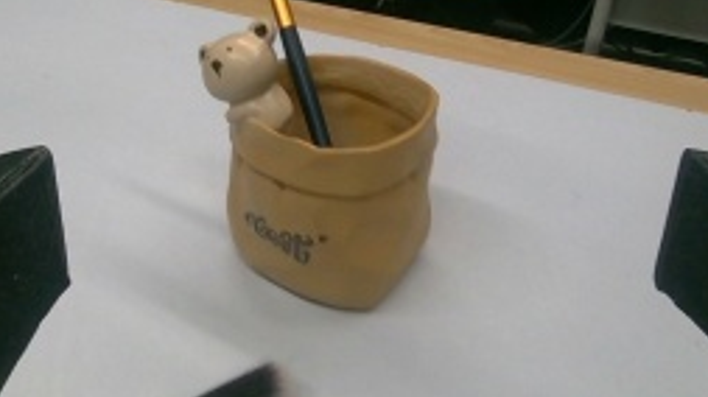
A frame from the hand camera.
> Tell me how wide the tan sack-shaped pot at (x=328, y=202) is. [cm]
7.5 cm.
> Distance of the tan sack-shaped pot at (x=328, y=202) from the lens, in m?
0.209 m.
